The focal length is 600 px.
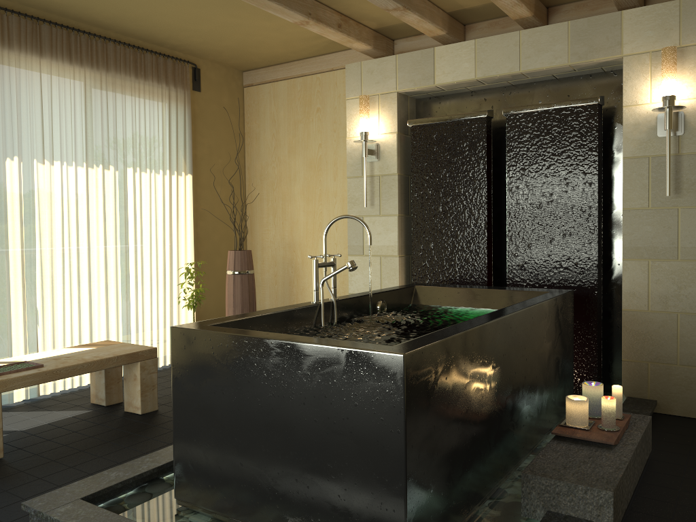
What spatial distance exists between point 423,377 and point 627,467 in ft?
3.37

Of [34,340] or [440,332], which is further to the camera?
[34,340]

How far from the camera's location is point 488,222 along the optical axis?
4192mm

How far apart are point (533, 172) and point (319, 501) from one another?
2723 millimetres

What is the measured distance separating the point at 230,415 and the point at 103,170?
290 centimetres

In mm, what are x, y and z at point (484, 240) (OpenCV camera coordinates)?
(948, -80, 4194)

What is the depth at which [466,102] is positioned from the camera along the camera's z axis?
453cm

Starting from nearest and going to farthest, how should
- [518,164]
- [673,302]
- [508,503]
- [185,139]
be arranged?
1. [508,503]
2. [673,302]
3. [518,164]
4. [185,139]

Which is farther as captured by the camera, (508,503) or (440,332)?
(508,503)

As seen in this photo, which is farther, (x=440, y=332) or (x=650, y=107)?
(x=650, y=107)

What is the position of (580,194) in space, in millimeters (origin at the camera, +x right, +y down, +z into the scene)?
(1475, -363, 3831)

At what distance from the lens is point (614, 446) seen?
2.54 m

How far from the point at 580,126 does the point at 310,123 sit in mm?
2408

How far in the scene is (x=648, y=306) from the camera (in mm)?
3624

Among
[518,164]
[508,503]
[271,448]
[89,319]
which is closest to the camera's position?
[271,448]

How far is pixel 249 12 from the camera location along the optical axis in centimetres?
423

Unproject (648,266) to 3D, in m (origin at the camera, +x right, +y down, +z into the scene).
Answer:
(1.80, 0.09, 3.61)

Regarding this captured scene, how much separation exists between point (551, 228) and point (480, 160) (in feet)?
2.22

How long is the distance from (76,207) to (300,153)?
1971mm

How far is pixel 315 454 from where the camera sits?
2.04 m

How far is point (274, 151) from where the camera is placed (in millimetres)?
5611

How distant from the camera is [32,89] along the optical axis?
405 centimetres

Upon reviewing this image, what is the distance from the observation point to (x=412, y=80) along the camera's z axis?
4433 mm
